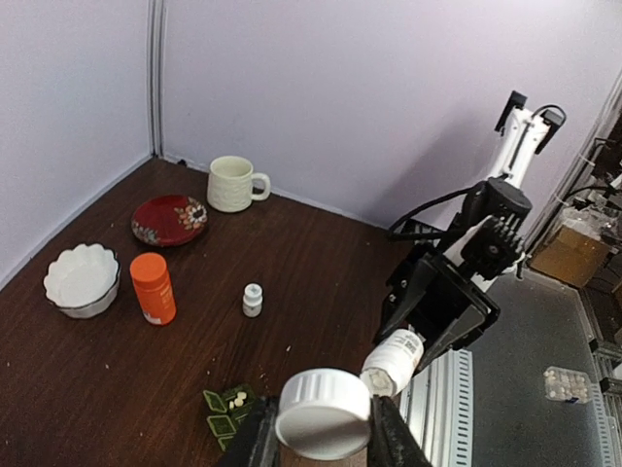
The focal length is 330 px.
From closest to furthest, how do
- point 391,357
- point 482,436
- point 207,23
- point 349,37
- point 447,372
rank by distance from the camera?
point 391,357 < point 482,436 < point 447,372 < point 349,37 < point 207,23

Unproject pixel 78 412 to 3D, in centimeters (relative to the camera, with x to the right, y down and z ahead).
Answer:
(-32.1, 22.4, 31.4)

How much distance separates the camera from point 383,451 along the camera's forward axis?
6.8cm

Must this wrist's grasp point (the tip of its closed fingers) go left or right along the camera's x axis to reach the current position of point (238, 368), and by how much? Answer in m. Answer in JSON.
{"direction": "left", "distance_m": 0.116}

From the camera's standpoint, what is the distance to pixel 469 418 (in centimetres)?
42.5

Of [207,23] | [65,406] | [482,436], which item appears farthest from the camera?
[207,23]

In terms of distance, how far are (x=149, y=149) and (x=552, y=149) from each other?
3.313 feet

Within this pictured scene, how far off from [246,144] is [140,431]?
66.0cm

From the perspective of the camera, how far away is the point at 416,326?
29.1cm

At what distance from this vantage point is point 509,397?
1.514ft

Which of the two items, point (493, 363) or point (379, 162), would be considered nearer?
point (493, 363)

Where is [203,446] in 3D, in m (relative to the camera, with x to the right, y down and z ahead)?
(-0.145, 0.252, 0.338)

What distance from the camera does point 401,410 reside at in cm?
42.6

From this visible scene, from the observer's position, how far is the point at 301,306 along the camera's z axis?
535 mm

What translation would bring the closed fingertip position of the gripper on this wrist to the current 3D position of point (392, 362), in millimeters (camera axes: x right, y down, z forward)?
(46, 24, 106)

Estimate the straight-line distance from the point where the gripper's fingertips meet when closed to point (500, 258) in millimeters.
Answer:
180

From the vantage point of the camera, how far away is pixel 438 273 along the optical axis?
0.27 meters

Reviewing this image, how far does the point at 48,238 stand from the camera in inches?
20.16

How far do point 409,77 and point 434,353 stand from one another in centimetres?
55.0

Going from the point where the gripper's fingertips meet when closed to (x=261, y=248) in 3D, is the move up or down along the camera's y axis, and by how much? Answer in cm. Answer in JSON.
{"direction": "up", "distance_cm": 4.3}

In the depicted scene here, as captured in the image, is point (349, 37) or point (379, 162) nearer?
point (349, 37)

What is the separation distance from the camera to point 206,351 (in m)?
0.44

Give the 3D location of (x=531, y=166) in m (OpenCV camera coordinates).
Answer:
(0.467, -0.169, 0.609)

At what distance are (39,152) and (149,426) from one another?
52.1 centimetres

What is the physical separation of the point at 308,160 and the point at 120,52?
0.52 metres

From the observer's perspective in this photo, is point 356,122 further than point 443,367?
Yes

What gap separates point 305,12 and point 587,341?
980mm
